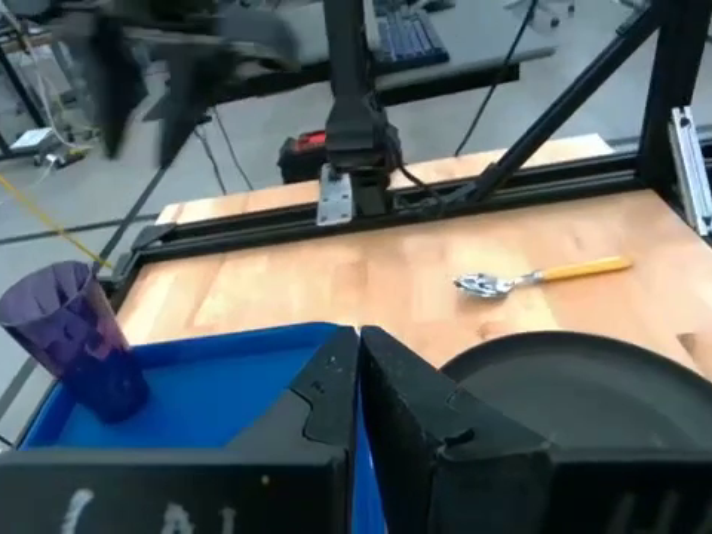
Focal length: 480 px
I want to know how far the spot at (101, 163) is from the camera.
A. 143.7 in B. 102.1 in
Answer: A
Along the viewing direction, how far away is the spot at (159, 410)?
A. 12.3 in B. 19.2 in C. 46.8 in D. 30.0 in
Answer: B
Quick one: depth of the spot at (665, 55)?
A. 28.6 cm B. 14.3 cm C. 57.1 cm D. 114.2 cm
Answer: C
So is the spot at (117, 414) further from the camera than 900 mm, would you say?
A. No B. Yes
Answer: A
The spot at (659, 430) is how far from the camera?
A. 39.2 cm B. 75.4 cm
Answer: A
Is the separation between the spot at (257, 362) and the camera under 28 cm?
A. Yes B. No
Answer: B
